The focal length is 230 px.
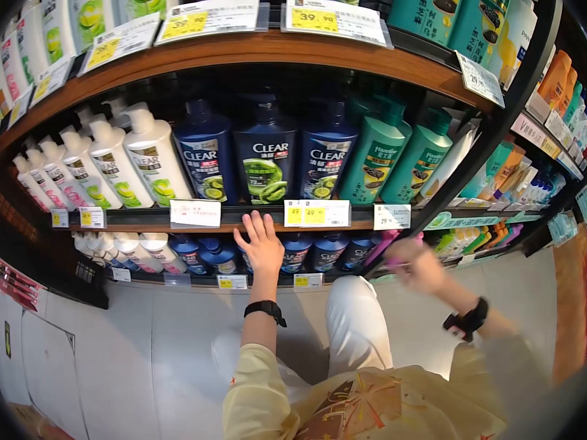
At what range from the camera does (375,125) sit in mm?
299

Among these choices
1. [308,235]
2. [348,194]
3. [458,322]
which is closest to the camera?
[458,322]

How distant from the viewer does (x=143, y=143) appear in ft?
0.846

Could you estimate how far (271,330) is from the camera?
1.087 feet

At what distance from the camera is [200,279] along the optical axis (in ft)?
2.224

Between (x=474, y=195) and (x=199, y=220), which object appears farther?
(x=474, y=195)

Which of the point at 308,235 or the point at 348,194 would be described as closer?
the point at 348,194

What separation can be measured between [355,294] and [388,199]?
0.236 meters

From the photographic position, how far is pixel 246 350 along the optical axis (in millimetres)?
276

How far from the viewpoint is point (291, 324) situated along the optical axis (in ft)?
2.329

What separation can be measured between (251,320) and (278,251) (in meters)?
0.157

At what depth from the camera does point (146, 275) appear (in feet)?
2.152

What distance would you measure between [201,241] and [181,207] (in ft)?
0.415

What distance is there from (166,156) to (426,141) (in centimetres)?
42.3

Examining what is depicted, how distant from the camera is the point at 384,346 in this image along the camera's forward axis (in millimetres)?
446

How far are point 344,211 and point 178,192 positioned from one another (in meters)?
0.312

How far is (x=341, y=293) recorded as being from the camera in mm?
519

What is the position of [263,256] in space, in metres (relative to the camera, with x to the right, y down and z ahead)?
(-0.059, 0.072, 0.430)

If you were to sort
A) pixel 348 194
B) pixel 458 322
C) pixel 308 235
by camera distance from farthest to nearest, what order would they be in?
pixel 308 235, pixel 348 194, pixel 458 322

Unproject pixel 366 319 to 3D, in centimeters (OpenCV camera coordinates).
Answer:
(17.1, 23.4, 47.0)

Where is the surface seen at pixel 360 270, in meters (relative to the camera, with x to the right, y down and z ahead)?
(0.235, 0.178, 0.750)

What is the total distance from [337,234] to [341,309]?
184mm
